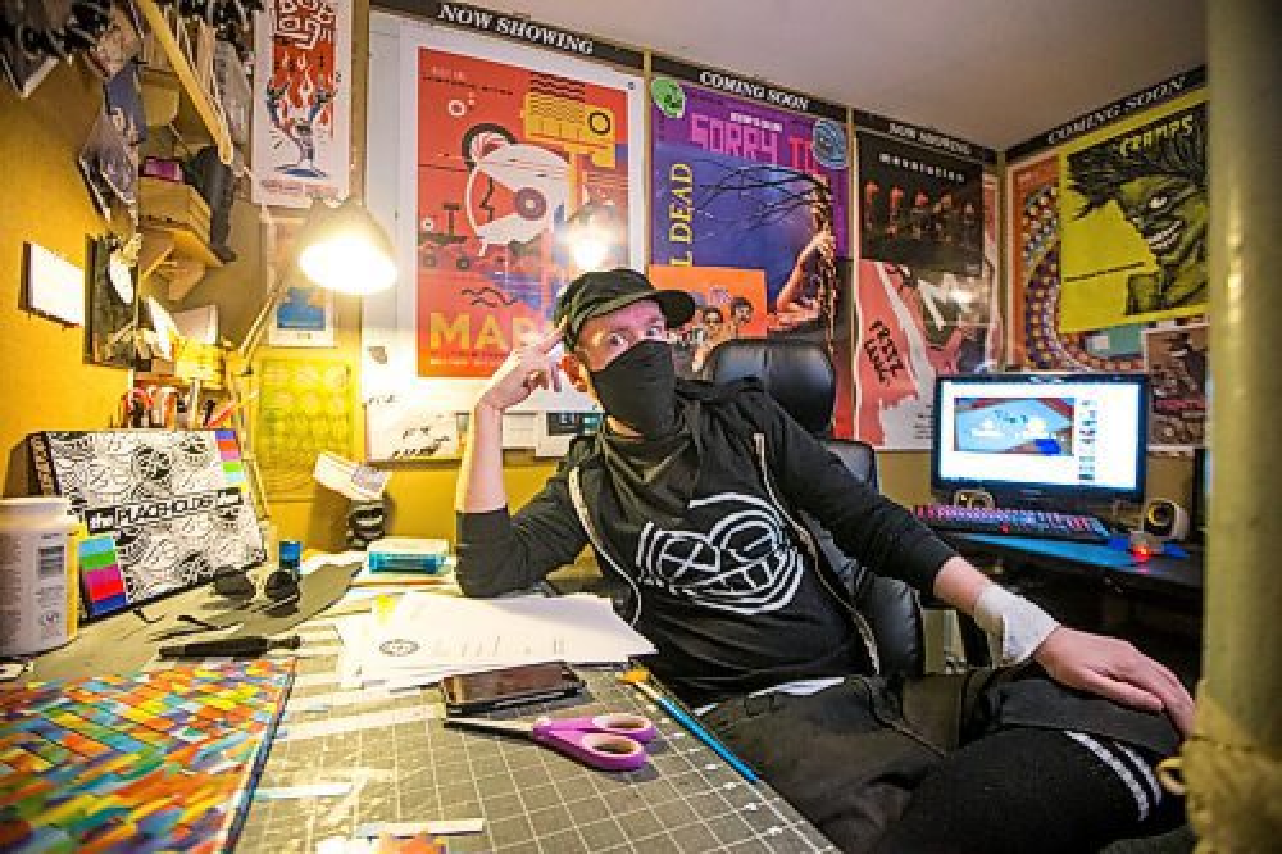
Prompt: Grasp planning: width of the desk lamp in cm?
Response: 18.4 cm

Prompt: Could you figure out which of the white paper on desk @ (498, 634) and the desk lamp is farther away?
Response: the desk lamp

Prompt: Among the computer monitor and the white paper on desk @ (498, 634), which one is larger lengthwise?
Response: the computer monitor

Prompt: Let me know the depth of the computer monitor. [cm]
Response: 167.3 cm

